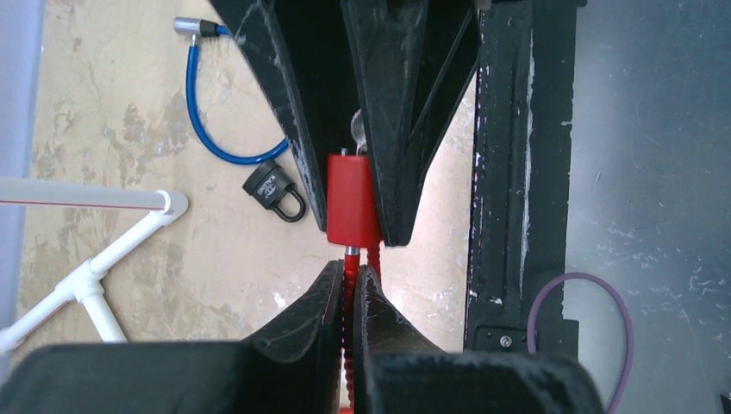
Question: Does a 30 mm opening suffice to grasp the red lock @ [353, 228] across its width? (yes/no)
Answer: Yes

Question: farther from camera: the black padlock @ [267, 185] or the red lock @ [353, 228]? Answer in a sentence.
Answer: The black padlock is more distant.

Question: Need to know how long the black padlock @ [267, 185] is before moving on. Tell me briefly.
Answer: 88 mm end to end.

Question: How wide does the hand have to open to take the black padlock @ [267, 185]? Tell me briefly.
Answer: Around 52 mm, I'd say.

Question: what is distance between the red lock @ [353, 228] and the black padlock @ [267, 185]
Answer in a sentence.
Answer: I'd say 396 mm.

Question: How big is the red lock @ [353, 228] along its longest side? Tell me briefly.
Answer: 30 mm or so.

